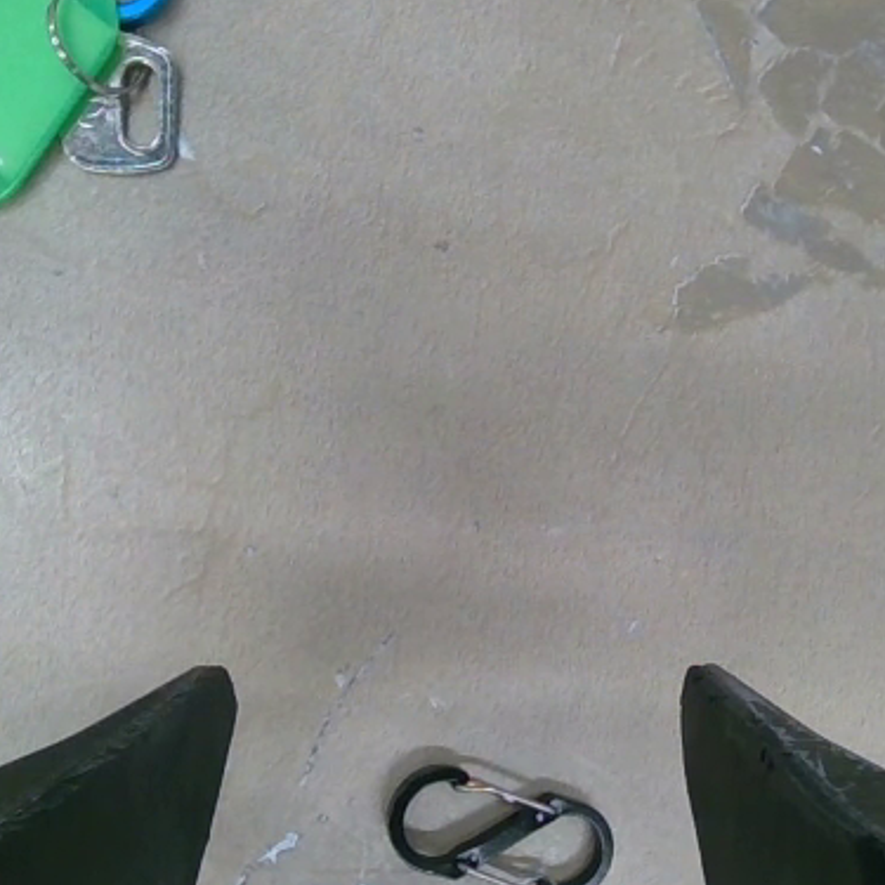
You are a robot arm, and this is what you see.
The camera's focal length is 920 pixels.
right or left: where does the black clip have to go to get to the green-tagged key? left
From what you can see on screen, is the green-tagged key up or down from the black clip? up
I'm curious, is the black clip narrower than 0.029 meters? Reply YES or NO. YES
